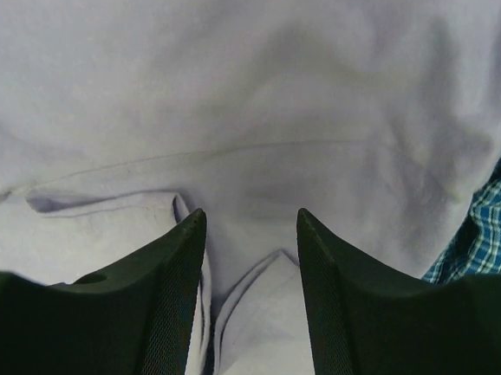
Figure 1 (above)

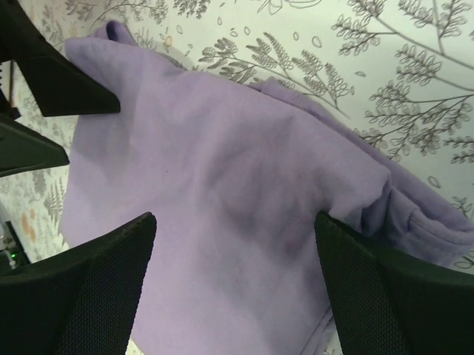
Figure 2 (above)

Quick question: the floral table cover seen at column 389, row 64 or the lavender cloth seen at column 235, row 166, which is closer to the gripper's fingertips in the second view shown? The lavender cloth.
